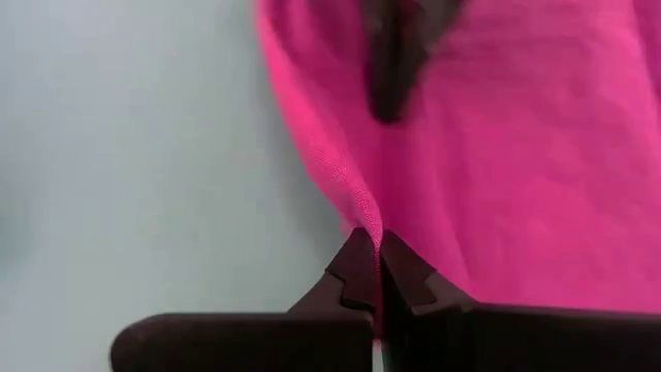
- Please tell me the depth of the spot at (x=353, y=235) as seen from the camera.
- 99 mm
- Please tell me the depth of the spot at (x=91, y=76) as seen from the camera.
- 218 mm
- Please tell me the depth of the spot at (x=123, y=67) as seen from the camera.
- 221 mm
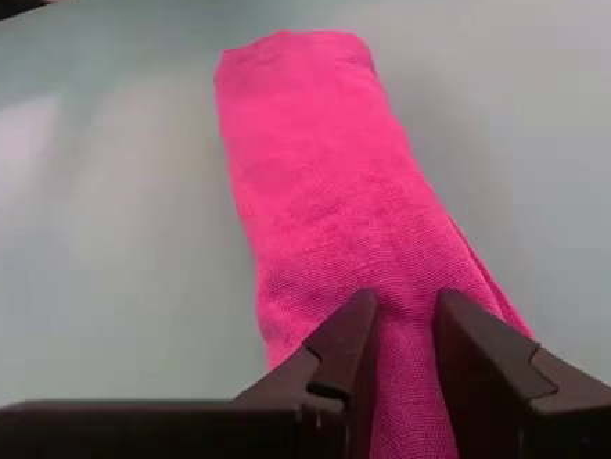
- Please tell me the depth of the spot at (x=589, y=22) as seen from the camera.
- 169 mm
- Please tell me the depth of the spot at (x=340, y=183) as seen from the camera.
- 129 mm
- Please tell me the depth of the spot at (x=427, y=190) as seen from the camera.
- 123 mm
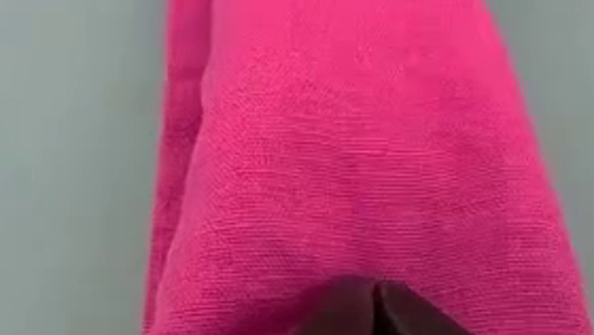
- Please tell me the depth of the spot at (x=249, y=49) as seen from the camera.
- 128 mm
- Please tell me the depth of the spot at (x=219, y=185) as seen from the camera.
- 114 mm
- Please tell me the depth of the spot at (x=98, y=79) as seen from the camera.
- 148 mm
